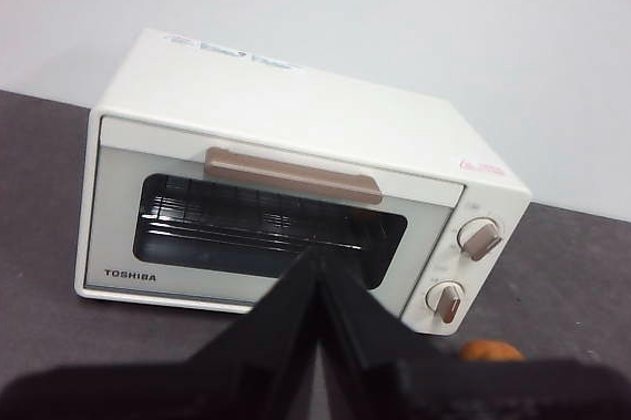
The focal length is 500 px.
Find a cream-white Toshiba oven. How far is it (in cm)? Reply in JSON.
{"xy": [233, 160], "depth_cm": 36.3}
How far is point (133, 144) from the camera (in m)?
0.367
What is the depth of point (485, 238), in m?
0.436
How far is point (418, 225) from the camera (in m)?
0.442
